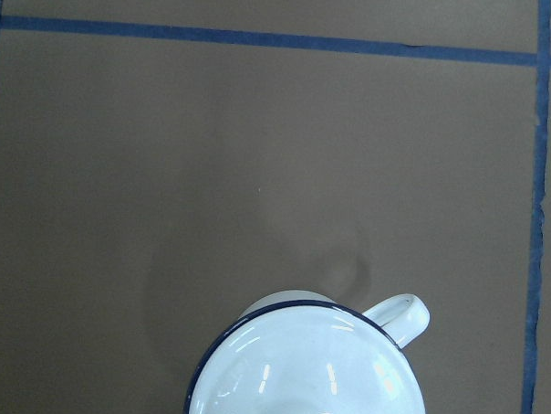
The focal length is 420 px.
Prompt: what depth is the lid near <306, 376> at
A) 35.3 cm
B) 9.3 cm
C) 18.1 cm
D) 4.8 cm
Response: C

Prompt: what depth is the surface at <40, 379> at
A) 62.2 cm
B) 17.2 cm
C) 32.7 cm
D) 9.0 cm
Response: C

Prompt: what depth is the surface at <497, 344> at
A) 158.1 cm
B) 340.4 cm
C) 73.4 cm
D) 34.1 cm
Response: D

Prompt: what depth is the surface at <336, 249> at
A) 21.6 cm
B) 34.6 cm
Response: B

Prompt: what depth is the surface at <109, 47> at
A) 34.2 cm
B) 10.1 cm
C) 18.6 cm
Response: A

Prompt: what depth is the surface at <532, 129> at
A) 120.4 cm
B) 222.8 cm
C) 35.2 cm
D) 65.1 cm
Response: C

